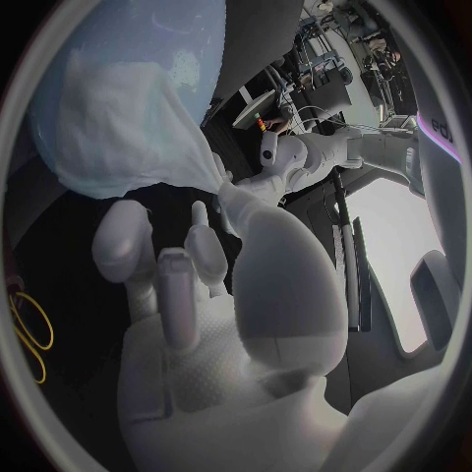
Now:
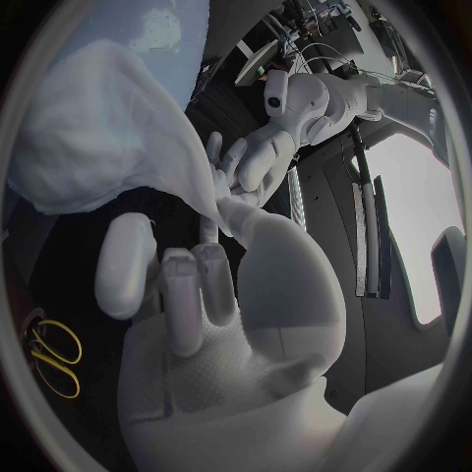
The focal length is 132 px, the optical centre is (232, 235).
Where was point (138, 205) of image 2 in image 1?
hidden
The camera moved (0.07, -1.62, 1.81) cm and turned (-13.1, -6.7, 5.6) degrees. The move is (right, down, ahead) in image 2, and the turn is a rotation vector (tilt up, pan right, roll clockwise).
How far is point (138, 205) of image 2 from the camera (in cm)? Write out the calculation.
In image 1: hidden, so can't triangulate
Depth ≈ 49.5 cm
